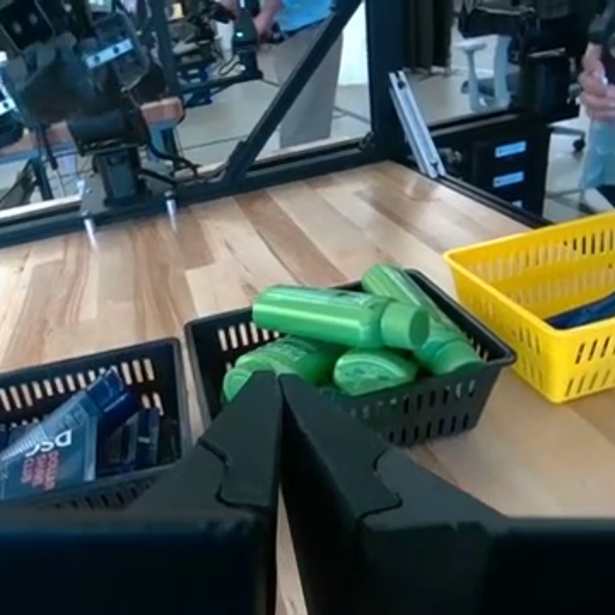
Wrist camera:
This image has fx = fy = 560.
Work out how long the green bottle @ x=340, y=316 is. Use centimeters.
9.9
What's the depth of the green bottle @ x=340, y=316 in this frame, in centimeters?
29.1
